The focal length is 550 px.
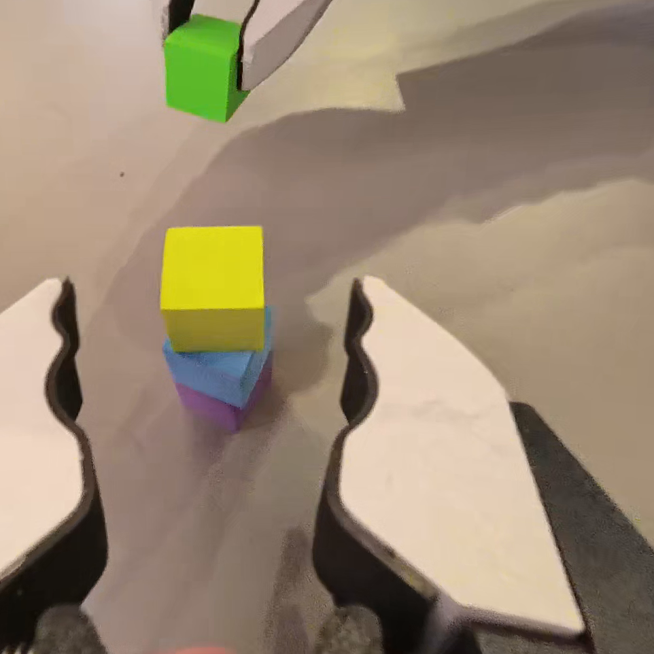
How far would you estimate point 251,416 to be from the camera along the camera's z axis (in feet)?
0.642

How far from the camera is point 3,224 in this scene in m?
0.219

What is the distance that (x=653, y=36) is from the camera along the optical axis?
1.050 feet

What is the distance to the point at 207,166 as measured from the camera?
248 mm

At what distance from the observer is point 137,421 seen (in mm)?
188

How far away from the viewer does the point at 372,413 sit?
89 mm

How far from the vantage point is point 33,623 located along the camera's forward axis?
0.202ft

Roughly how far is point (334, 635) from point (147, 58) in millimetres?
300

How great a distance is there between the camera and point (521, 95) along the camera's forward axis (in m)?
0.291

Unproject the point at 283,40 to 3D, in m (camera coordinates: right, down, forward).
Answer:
(-0.017, -0.095, 0.183)

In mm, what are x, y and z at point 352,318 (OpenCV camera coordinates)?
(4, -2, 122)

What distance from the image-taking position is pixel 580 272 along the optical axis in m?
0.244

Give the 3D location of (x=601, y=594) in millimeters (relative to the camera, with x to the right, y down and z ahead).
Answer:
(29, 30, 70)
